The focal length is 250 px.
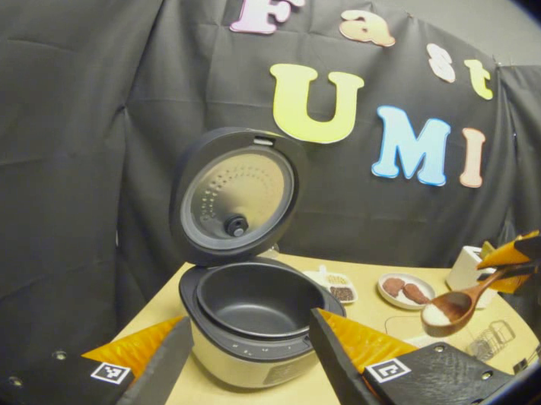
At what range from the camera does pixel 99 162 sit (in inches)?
26.66

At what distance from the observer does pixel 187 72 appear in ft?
2.481

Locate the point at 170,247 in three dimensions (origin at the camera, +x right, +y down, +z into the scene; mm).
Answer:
(-406, 209, 912)

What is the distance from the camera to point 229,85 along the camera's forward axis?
0.793m

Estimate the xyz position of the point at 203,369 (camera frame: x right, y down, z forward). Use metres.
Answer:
(-0.114, 0.348, 0.330)

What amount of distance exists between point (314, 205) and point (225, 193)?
0.566 meters

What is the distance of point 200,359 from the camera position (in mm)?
300

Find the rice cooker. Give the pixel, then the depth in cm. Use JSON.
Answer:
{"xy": [249, 346], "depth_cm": 26.2}

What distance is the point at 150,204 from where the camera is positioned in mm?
868

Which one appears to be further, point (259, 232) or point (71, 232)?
point (71, 232)

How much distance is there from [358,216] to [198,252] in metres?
0.708

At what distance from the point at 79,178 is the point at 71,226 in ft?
0.597

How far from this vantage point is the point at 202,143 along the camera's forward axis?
30.9 centimetres

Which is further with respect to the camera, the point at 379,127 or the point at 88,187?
the point at 379,127

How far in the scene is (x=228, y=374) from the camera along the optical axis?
10.48 inches

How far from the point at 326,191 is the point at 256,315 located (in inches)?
23.60

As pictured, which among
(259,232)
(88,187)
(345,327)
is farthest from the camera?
(88,187)

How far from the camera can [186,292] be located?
349 millimetres
